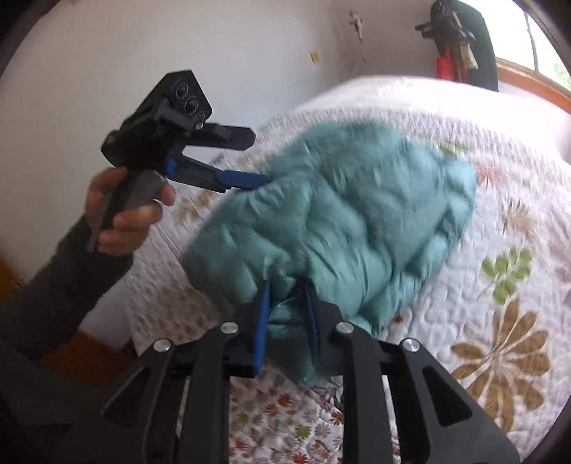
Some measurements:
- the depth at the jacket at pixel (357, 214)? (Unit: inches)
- ~5.8in
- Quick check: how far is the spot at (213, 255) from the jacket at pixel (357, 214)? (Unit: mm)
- ~103mm
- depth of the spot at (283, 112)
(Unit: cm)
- ~128.8cm
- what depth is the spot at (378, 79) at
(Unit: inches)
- ~35.9in
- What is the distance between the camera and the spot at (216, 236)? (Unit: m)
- ~0.148m
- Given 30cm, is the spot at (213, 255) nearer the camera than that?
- yep
